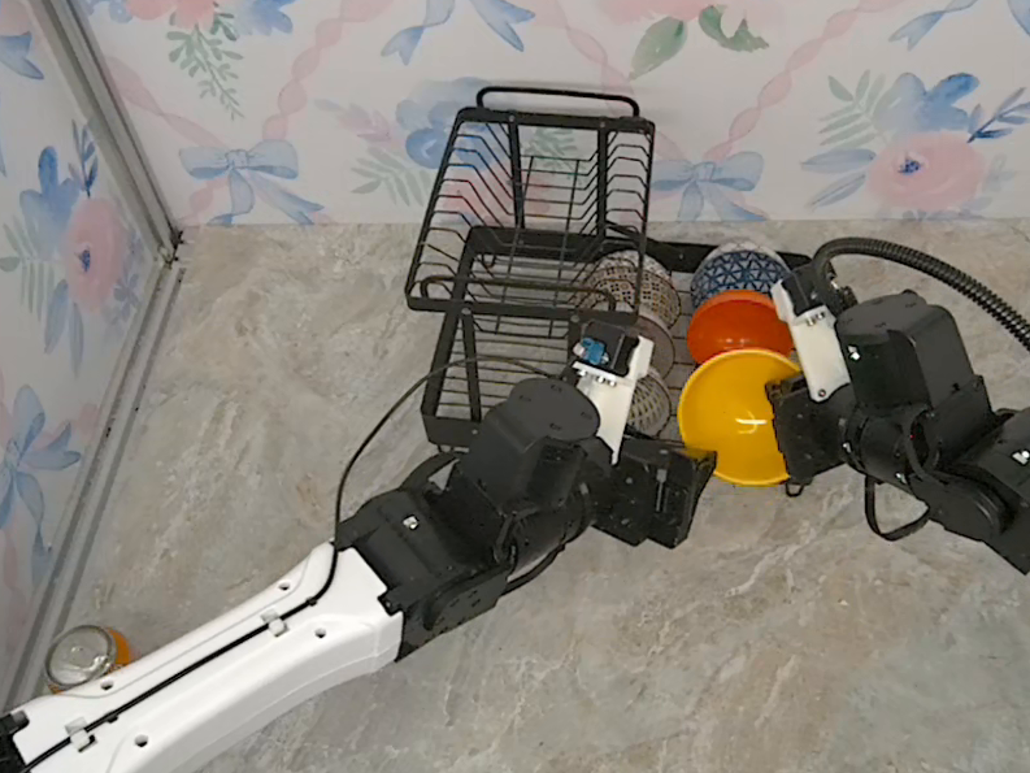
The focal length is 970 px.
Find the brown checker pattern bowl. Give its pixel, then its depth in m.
(647, 287), 1.113 m
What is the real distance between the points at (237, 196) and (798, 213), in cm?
71.8
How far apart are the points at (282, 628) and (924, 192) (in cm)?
100.0
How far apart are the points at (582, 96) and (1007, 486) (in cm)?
60.7
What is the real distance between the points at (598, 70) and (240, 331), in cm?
51.0
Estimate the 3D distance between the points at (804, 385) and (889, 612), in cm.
35.4
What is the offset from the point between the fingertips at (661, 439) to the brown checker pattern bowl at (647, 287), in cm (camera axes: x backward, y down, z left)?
-35.7, -13.5, -1.6
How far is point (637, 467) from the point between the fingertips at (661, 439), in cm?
11.1
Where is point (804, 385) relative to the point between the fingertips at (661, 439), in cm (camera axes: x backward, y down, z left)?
7.3, -4.6, -9.4
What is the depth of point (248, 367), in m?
1.097
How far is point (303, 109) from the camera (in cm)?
112.7
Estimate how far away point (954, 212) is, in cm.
125.7
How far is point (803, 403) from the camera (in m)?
0.684
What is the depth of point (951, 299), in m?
1.175
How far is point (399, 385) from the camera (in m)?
1.083
